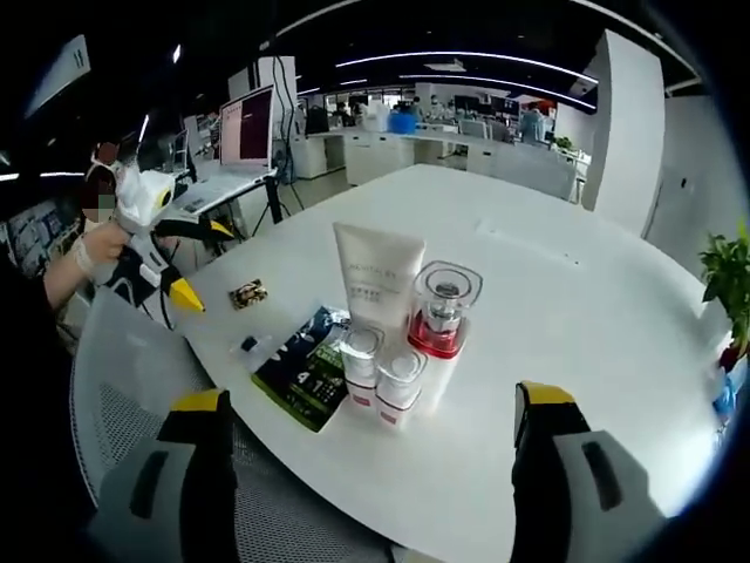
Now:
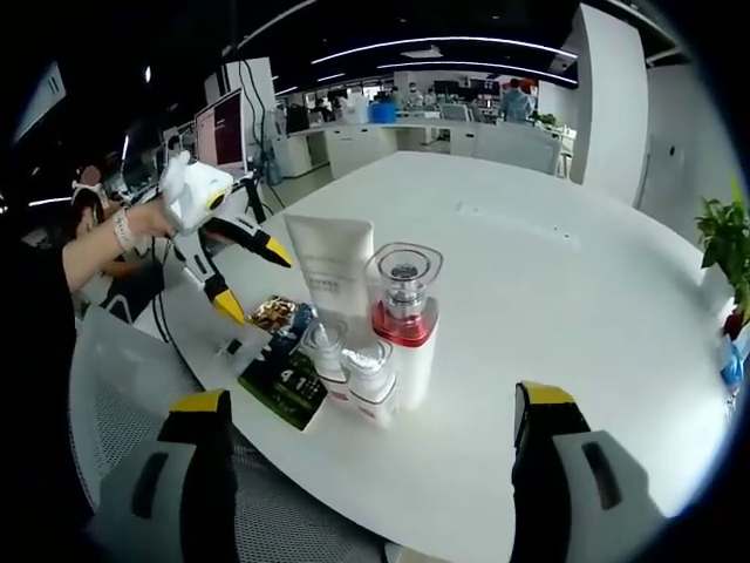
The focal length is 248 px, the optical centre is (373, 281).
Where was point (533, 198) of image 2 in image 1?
[547, 223]
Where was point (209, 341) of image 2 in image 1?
[223, 336]
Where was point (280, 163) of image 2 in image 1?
[296, 163]
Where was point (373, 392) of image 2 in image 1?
[401, 399]
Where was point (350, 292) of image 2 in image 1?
[392, 303]
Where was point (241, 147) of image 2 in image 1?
[268, 143]
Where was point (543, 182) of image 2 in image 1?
[557, 207]
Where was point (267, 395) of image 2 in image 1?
[281, 396]
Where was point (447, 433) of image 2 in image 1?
[457, 442]
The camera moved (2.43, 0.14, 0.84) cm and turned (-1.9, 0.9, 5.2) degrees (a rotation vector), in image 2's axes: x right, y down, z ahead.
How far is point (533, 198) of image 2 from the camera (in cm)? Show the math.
Match in image 1: (547, 223)
Lens distortion: too large to triangulate
Depth: about 56.9 cm
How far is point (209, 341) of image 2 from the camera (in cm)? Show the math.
Match in image 1: (223, 336)
Lens distortion: too large to triangulate
Depth: about 30.5 cm
